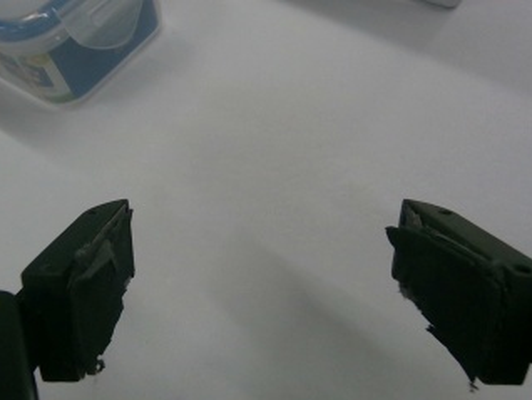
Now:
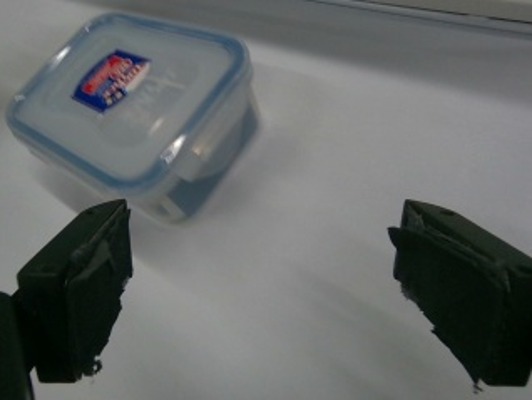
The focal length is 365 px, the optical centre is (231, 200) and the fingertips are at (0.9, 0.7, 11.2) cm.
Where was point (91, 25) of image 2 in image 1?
out of view
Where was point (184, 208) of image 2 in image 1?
[72, 85]
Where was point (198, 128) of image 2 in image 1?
out of view
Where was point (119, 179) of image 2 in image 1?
out of view
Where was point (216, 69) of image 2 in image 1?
out of view
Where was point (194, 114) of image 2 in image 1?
out of view
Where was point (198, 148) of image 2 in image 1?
[90, 8]
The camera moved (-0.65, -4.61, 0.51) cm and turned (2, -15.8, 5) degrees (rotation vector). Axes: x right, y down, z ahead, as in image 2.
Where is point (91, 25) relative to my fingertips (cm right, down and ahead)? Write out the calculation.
In image 1: out of view, so can't triangulate
Depth by eye ~ 21.6 cm
Right of the camera = (x - centre x) * depth / focal length = (91 - 231) * 21.6 / 365 = -8.3 cm
Down from the camera = (y - centre y) * depth / focal length = (25 - 200) * 21.6 / 365 = -10.4 cm
Offset = (right, down, depth) - fingertips = (-8.3, -10.4, 21.6) - (0.9, 0.7, 11.2) = (-9.2, -11.1, 10.4) cm
Between the fingers? no
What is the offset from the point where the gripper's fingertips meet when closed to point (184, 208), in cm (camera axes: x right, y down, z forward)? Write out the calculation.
In image 1: (72, 85)
Lens distortion: small
With the camera's turn undone = (72, 85) rotated by (-2, 15.8, -5) degrees = (174, 116)
Parallax in y = 116 - 208 = -92 px
Pixels from centre = 116 - 200 = -84 px
Depth = (focal length * move down - pixels from centre * move ahead) / parallax = (365 * (-4.61) - (-84) * 0.51) / (-92) = (-1682.65 - (-42.84)) / (-92) = -1639.81 / (-92) = 17.8 cm
Right of the camera = (x - centre x) * depth / focal length = (184 - 231) * 17.8 / 365 = -2.3 cm
Down from the camera = (y - centre y) * depth / focal length = (208 - 200) * 17.8 / 365 = 0.4 cm
Offset = (right, down, depth) - fingertips = (-2.3, 0.4, 17.8) - (0.9, 0.7, 11.2) = (-3.2, -0.3, 6.6) cm
Between the fingers? no
